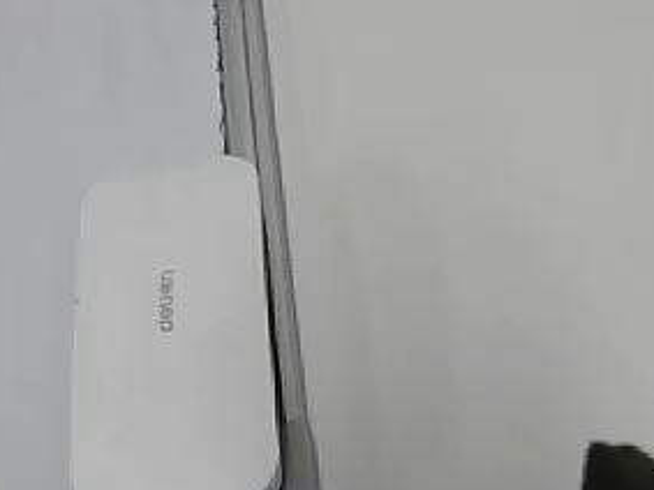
Check which of the spot at (21, 135) and the spot at (216, 357) is farther from the camera.
the spot at (21, 135)
How far away from the viewer does the spot at (17, 257) sit in centimeters? A rough figure will do.
~41 cm
Is it the case that the spot at (560, 33) lies farther from the camera than the spot at (218, 234)? Write 1 for yes and 0 for no.
1
does the white table seen at (632, 125) exceed 100 cm in distance from the camera
Write 1 for yes and 0 for no.
0
Say the depth of the spot at (433, 283). Report lengths in centimeters. A rough figure will do.
~40 cm
For this image, is the spot at (234, 308) less than 40 cm away from the camera? Write 1 for yes and 0 for no.
1
